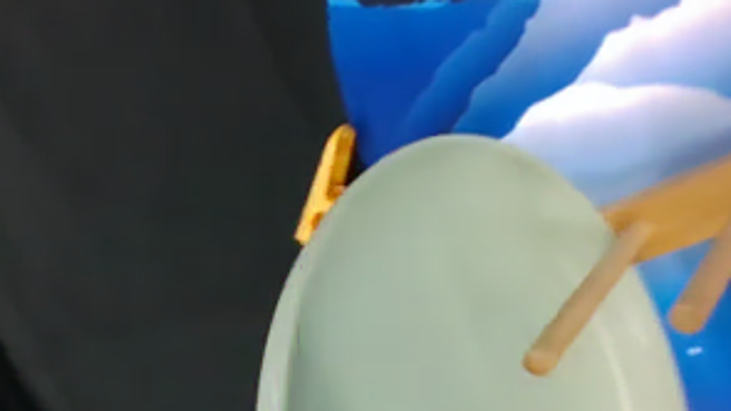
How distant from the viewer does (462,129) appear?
16.86 inches

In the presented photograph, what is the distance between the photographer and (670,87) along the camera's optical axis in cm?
38.5

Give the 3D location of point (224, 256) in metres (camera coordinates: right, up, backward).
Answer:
(-0.065, -0.023, -0.516)

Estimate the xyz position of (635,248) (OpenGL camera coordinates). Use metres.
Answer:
(0.090, -0.015, -0.388)

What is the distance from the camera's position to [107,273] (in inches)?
22.08

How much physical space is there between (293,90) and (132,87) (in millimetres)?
88

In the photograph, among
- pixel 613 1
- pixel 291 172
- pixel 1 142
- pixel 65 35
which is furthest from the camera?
pixel 1 142

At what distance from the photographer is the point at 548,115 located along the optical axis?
409 millimetres

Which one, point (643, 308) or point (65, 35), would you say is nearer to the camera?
point (643, 308)

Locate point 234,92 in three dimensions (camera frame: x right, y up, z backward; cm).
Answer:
(-5.6, 4.8, -47.6)

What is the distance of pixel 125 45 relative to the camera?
1.630ft

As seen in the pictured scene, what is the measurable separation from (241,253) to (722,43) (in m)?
0.228

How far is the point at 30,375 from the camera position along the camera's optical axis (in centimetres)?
62.9

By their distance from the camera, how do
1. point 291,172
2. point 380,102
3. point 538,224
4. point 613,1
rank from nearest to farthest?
point 538,224
point 613,1
point 380,102
point 291,172

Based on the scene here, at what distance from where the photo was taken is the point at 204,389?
0.559 meters

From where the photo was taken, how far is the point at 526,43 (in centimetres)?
40.3

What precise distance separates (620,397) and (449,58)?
0.444 feet

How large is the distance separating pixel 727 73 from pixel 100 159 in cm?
28.9

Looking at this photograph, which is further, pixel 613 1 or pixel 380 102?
pixel 380 102

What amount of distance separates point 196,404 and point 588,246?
0.856ft

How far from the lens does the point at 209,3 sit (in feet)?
1.526

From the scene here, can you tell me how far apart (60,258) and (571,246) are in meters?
0.304

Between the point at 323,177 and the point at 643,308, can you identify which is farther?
the point at 323,177
